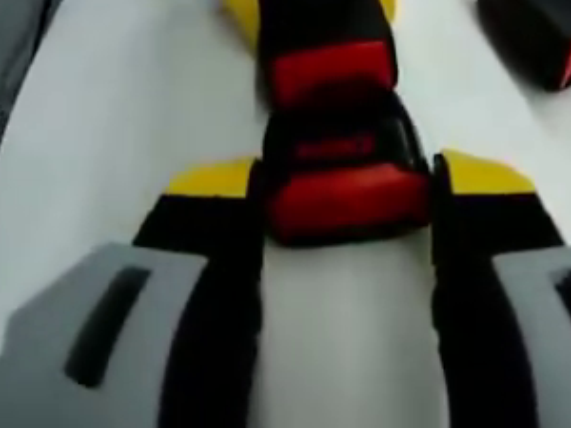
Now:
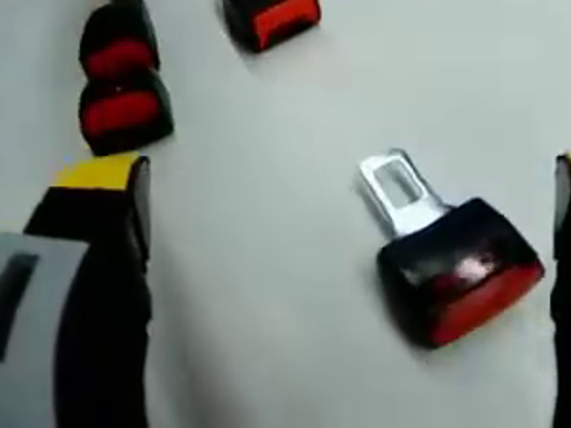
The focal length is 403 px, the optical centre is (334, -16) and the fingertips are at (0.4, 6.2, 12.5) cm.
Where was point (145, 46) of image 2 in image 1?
[381, 54]
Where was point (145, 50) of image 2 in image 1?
[382, 60]
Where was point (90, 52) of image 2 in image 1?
[291, 45]
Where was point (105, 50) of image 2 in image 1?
[320, 50]
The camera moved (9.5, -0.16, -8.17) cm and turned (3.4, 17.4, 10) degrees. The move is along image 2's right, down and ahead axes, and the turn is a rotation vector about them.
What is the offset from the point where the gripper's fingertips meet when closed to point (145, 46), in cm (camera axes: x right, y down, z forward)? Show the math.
In image 1: (381, 54)
Lens distortion: too large to triangulate
Depth ≈ 22.5 cm
Right of the camera ≈ -11.5 cm
Down from the camera ≈ 3.8 cm
Offset = (right, down, depth) − fingertips = (-11.5, 3.8, 22.5) − (0.4, 6.2, 12.5) = (-11.9, -2.4, 10.0) cm
Would closing now pinch that exact spot? no
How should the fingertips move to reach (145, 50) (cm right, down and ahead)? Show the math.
In image 1: (382, 60)
Lens distortion: too large to triangulate
Depth ≈ 22.5 cm
Right of the camera ≈ -11.6 cm
Down from the camera ≈ 4.0 cm
Offset = (right, down, depth) − fingertips = (-11.6, 4.0, 22.5) − (0.4, 6.2, 12.5) = (-12.0, -2.2, 10.0) cm
Would closing now pinch that exact spot? no
